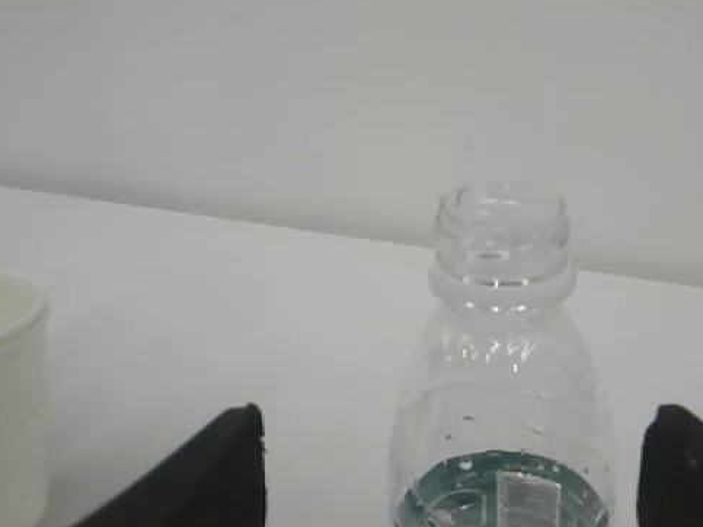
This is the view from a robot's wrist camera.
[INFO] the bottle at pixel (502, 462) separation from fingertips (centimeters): 9.0
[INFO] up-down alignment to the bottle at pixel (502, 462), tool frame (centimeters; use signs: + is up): -5.9
